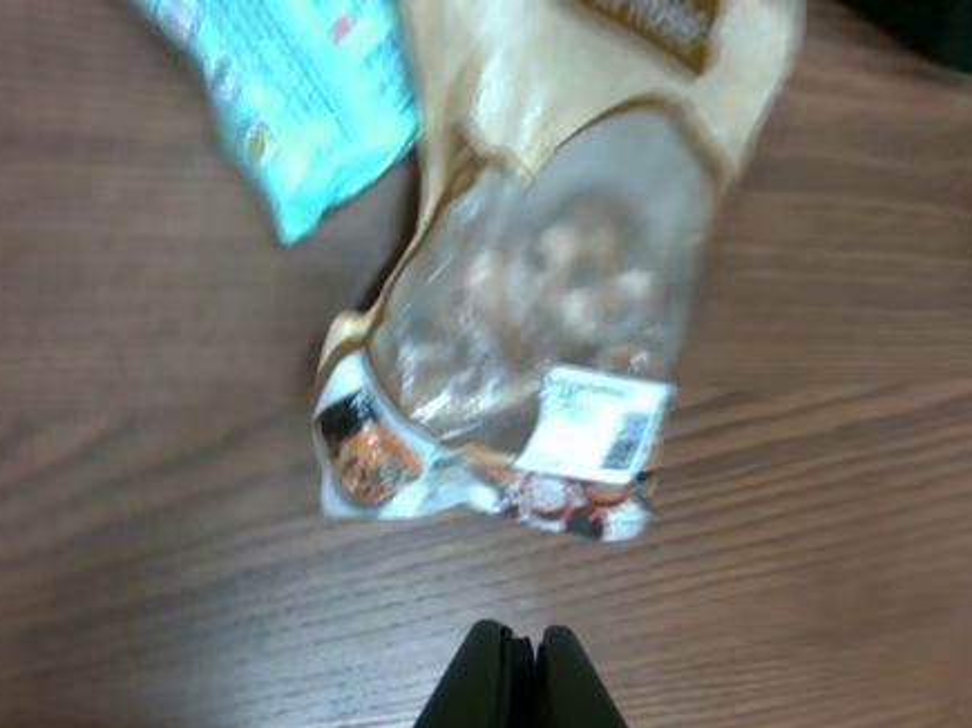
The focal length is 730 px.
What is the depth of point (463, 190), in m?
0.226
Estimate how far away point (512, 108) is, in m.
0.221
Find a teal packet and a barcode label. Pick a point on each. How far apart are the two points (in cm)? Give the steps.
Teal packet: at (300, 59), depth ≈ 21.2 cm
Barcode label: at (602, 409), depth ≈ 24.6 cm
Gap in the image plane ≈ 13.8 cm
Depth gap = 24.6 - 21.2 = 3.4 cm
Straight-line distance = √(gap in the image plane² + depth gap²) = √(13.8² + 3.4²) = 14.2 cm
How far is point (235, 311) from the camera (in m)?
0.243
